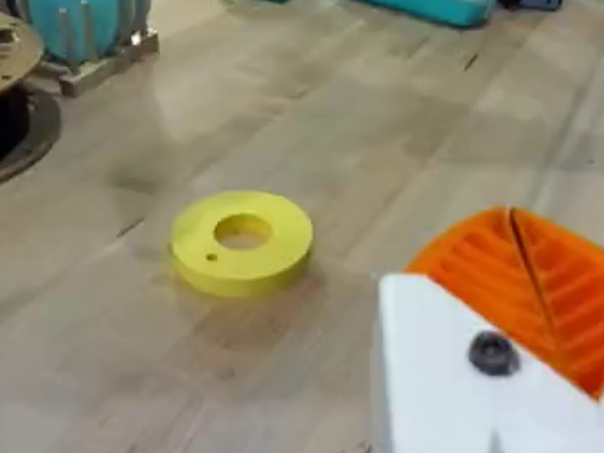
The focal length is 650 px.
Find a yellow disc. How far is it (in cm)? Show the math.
Pixel: (243, 230)
Opposite edges: (171, 244), (310, 244)
Apparent span = 310 - 171 = 139 px
True span ~ 8.5 cm
Distance = focal length * true span / apparent span = 650 * 8.5 / 139 = 39.7 cm
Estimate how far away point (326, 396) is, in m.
0.337
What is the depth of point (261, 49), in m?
0.680
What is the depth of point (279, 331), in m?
0.371
